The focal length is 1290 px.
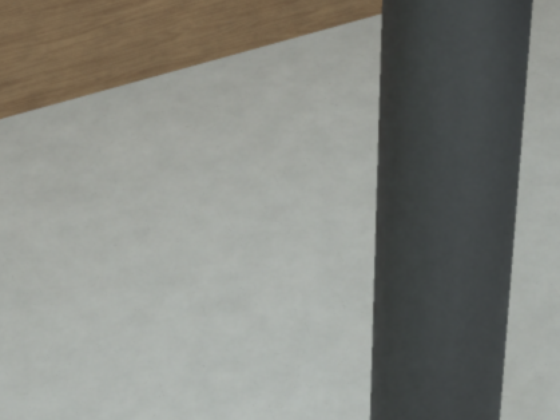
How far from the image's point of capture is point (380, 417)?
1.609 ft

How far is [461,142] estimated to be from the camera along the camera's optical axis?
1.406ft

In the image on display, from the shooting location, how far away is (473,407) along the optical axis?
47.6 cm

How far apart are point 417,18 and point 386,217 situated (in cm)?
7.6

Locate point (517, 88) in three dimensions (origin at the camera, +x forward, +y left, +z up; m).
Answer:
(0.431, -0.079, 0.040)

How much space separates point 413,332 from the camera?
463mm

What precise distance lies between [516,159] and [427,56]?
0.174ft

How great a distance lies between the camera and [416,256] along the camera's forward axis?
450 millimetres

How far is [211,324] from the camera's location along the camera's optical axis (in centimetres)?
232.3

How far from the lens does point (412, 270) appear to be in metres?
0.453

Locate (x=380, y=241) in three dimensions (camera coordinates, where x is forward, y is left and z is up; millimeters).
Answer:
(465, -36, -11)

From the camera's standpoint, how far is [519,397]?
2.128m

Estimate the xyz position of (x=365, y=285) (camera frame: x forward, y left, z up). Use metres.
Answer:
(2.365, -0.156, -0.138)

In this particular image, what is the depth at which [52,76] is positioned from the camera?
2872mm
